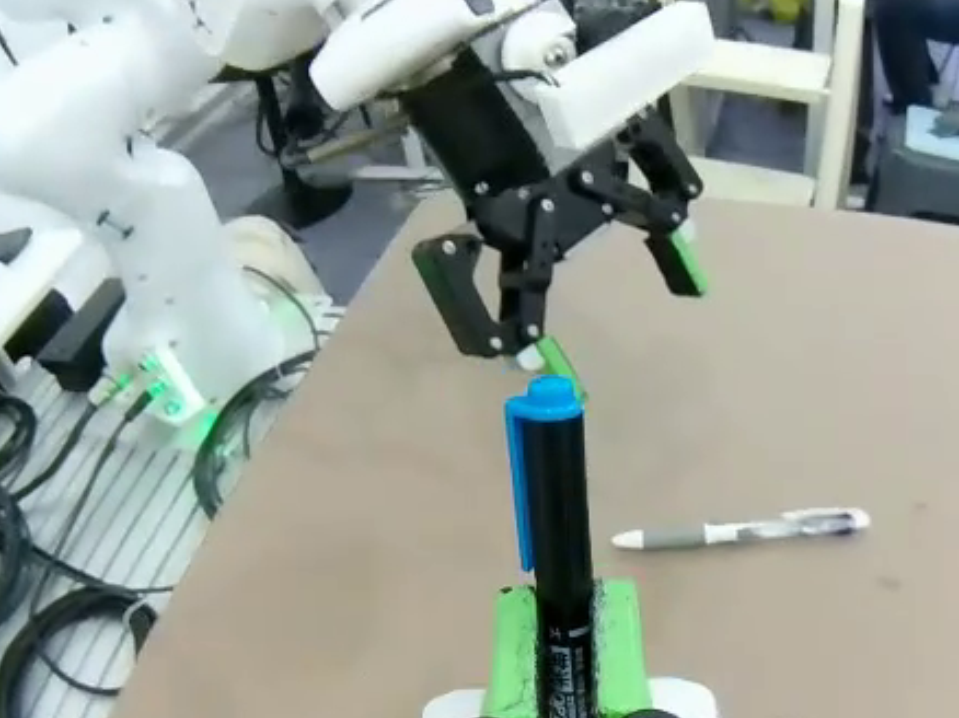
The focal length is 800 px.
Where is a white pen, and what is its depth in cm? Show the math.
Pixel: (738, 535)
Endpoints: (611, 541), (869, 518)
Span in pixels = √((869 - 611)² + (541 - 518)²) = 259 px
True span ≈ 14.3 cm
Depth = focal length × true span / span in pixels = 800 × 14.3 / 259 = 44.2 cm
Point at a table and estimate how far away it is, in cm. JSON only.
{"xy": [907, 357], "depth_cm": 50.1}
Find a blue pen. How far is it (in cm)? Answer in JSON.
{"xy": [559, 522], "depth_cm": 13.0}
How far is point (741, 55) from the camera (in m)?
1.38
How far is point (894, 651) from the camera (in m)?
0.37
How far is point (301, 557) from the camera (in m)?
0.44
